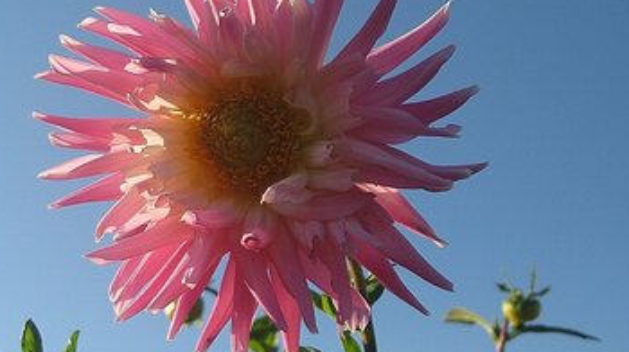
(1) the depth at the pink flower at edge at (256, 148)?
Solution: 0.485 meters
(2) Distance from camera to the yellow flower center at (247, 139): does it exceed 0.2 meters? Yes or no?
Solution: Yes
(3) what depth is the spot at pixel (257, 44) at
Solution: 0.452 meters
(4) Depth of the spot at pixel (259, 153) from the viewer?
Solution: 0.485 meters
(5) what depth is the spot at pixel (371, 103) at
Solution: 0.442 meters
